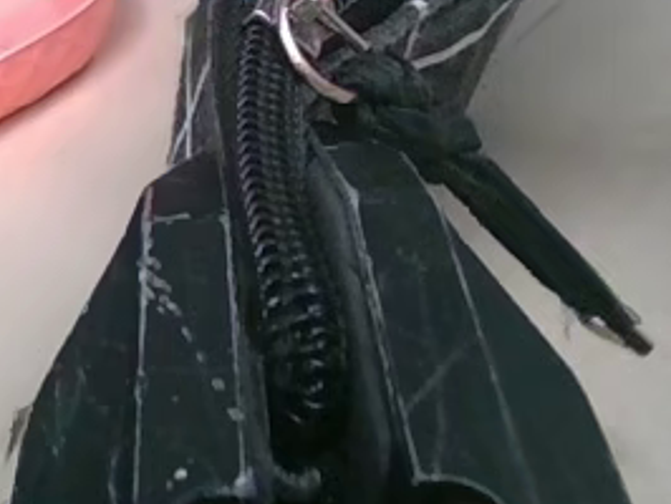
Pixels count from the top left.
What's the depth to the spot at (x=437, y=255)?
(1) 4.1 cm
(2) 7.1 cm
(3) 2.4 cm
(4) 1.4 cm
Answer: 2
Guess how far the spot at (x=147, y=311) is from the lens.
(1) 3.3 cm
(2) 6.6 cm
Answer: 2
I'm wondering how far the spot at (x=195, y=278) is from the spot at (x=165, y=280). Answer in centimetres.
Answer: 0.2 cm.
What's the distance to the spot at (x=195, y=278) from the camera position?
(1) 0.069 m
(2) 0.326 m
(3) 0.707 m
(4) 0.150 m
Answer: 1
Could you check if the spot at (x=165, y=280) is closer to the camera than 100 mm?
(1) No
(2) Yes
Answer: 2
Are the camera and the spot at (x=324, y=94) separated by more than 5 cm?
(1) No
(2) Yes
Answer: 2
